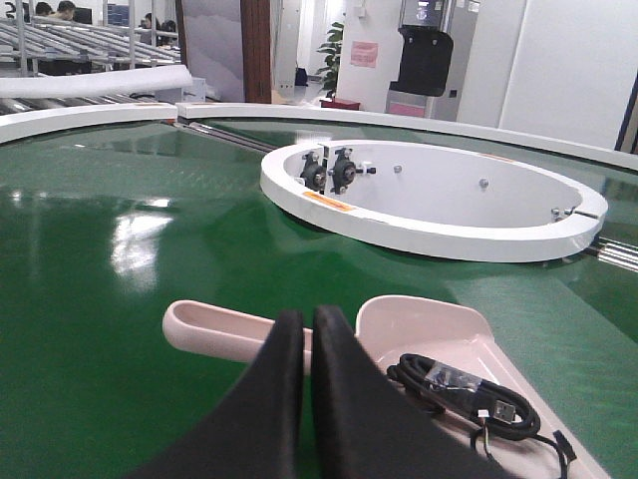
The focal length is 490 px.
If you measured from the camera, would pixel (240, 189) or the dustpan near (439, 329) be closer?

The dustpan near (439, 329).

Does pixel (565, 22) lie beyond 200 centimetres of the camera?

Yes.

